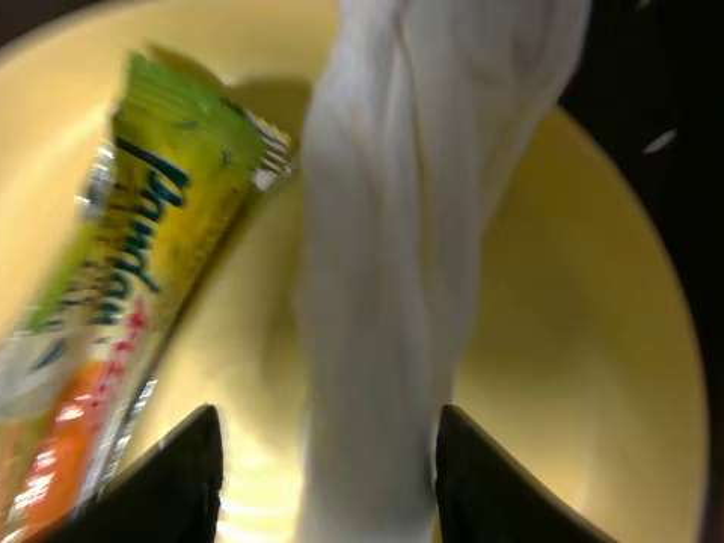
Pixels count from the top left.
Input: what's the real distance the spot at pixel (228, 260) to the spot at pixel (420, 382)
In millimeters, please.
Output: Around 50 millimeters, point to point.
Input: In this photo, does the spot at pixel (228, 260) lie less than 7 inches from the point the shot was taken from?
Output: yes
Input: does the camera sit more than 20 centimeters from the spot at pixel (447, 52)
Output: no
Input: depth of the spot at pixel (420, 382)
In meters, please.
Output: I'd say 0.107 meters.
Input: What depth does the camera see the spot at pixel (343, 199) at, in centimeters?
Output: 10.3 centimeters or so.
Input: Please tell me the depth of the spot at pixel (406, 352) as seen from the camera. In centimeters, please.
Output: It's about 10.6 centimeters away.
